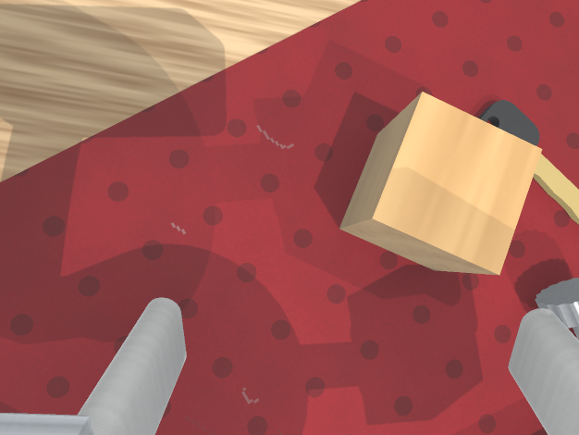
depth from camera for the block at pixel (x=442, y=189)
About 3.3in.

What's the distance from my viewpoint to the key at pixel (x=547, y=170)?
About 4.6in.

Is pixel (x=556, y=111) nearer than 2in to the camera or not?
No.

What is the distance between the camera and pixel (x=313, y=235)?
About 4.4in.

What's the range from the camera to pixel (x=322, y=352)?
About 4.2in.

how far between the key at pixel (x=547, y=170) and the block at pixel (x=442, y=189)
About 2.2in.

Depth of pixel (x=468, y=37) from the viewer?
About 4.8in.

